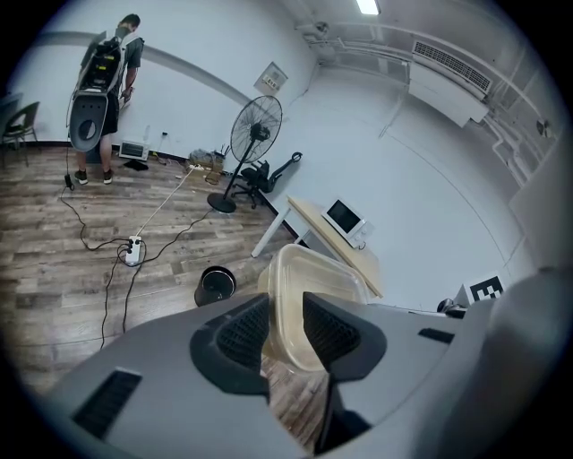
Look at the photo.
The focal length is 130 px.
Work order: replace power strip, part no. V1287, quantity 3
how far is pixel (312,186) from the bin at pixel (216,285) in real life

6.4 feet

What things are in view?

A person wearing a large pack, a fan, a desk with a screen on it, chairs, a power strip with cables, a black round container, a pale plastic container and the gripper's jaws.

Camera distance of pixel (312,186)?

7.2 feet

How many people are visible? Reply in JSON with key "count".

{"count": 1}

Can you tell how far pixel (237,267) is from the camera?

4.0 feet

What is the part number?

V1287

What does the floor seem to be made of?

It seems to be made of wood or wood-look planks.

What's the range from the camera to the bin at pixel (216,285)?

3.0 feet

